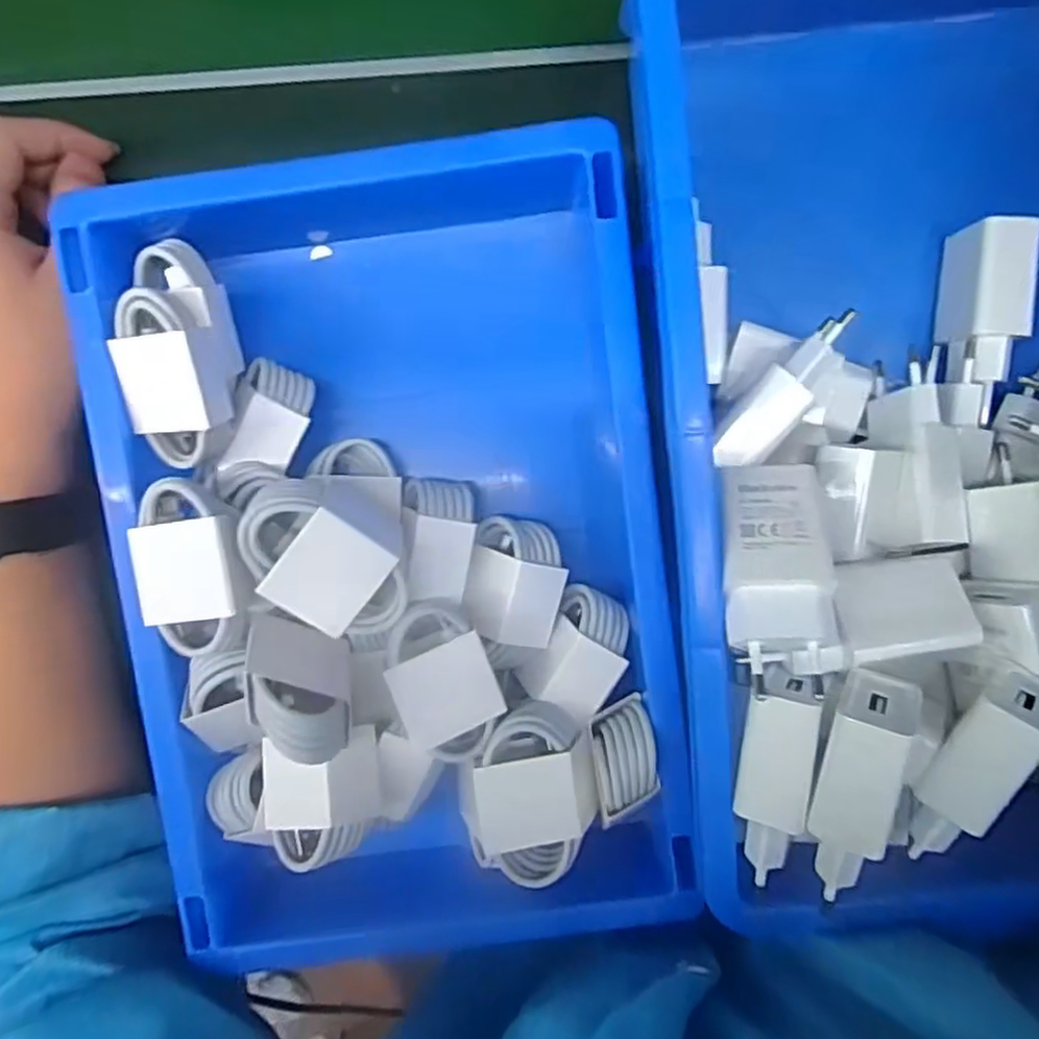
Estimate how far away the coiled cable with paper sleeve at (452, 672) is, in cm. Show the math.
Opposite edges: (411, 604), (471, 758)
True size ≈ 6.5 cm
Size in the image = √((471 − 411)² + (758 − 604)²) = 165 px
Focal length ≈ 730 px
Depth = focal length × true size ÷ size in the image = 730 × 6.5 ÷ 165 = 28.8 cm
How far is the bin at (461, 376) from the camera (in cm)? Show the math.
Opposite edges: (332, 155), (434, 949)
True size ≈ 32.4 cm
Size in the image = √((434 − 332)² + (949 − 155)²) = 801 px
Depth = focal length × true size ÷ size in the image = 730 × 32.4 ÷ 801 = 29.5 cm
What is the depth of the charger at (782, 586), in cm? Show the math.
Opposite edges: (776, 465), (795, 676)
True size ≈ 7.4 cm
Size in the image = √((795 − 776)² + (676 − 465)²) = 212 px
Depth = focal length × true size ÷ size in the image = 730 × 7.4 ÷ 212 = 25.5 cm
